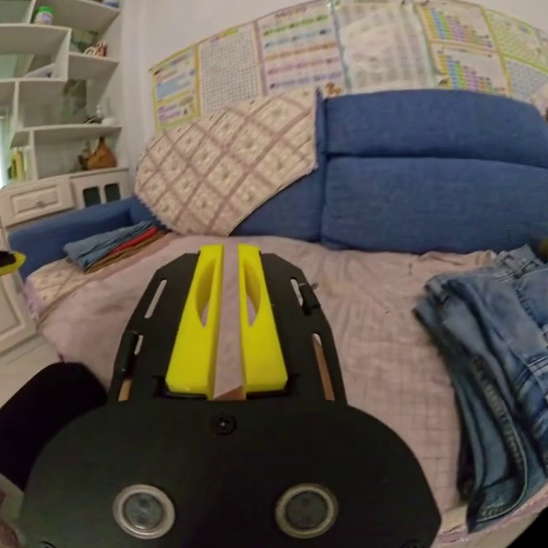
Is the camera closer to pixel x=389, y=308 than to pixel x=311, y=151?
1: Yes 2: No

1

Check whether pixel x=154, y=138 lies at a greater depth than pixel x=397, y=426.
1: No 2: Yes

2

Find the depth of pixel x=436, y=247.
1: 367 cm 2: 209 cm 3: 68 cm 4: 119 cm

3

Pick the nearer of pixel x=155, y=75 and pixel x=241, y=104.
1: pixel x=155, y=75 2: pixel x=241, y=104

2

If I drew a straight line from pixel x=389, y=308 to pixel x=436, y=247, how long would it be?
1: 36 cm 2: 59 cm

1

